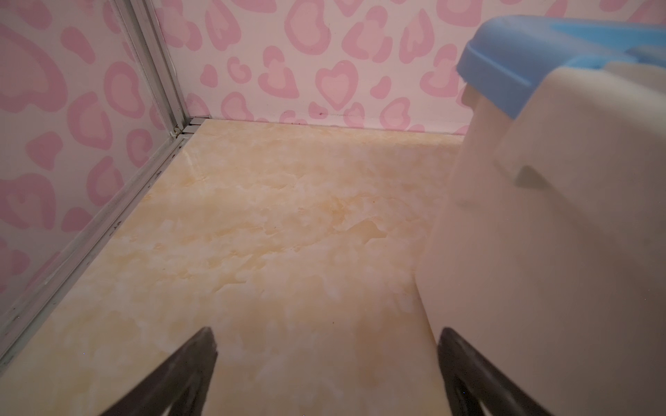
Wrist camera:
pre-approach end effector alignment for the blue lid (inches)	2.8 right; 3.9 up
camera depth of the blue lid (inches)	3.3
